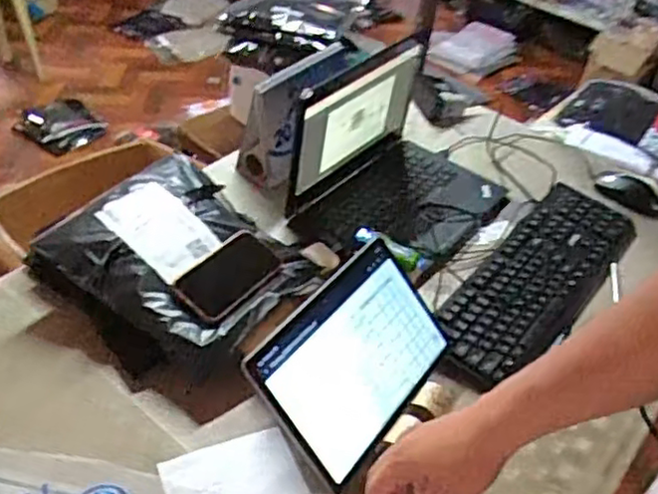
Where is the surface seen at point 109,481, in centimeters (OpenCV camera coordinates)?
(-23.0, 24.5, 70.6)

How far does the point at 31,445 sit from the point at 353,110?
651 mm

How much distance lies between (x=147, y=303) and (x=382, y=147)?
1.876ft

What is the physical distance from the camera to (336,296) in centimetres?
75.7

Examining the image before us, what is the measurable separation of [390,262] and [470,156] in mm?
497

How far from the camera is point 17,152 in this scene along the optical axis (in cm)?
259.0

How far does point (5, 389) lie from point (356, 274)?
42.8 cm

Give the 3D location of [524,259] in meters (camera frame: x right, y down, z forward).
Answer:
(0.286, 0.018, 1.009)

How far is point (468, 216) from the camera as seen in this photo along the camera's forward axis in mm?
1111

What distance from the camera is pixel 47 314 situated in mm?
870

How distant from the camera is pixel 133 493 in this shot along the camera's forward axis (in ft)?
2.28

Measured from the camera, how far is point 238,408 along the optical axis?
76.8 centimetres

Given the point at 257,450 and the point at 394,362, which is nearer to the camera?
the point at 257,450

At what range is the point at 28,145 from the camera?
261.4cm

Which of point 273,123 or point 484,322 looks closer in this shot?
point 484,322

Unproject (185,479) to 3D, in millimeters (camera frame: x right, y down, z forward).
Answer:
(-150, 243, 708)

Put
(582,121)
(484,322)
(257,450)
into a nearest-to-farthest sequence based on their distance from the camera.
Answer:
(257,450) < (484,322) < (582,121)

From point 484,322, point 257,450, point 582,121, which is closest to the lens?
point 257,450

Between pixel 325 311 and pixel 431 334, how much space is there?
0.16 m

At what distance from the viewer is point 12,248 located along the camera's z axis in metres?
1.37

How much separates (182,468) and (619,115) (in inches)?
50.66

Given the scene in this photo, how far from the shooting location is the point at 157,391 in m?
0.78
